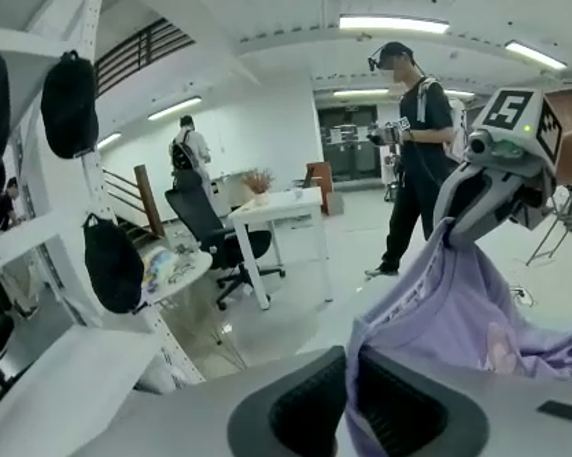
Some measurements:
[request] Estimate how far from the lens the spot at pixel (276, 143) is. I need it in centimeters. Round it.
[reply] 399 cm
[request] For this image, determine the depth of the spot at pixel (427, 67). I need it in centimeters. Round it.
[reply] 285 cm
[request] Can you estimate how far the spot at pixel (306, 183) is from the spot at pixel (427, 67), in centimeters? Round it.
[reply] 335 cm
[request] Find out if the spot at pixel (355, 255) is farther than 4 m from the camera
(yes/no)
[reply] No
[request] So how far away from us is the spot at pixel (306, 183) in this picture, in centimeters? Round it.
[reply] 341 cm
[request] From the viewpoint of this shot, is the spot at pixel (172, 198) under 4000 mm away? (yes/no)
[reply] Yes
